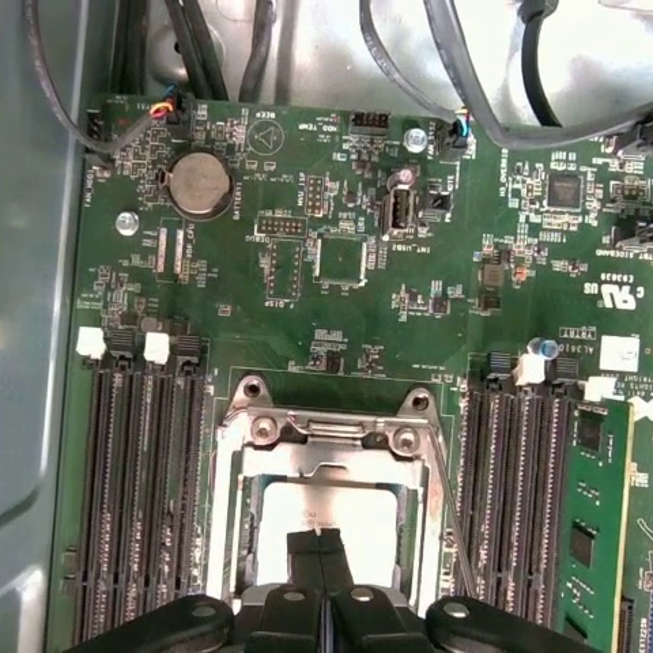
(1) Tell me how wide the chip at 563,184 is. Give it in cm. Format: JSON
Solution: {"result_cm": 1.1}
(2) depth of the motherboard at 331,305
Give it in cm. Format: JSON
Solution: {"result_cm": 18.1}
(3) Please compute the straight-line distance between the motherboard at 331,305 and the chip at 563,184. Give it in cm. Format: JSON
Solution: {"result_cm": 8.8}
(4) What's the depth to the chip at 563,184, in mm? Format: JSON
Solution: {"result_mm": 180}
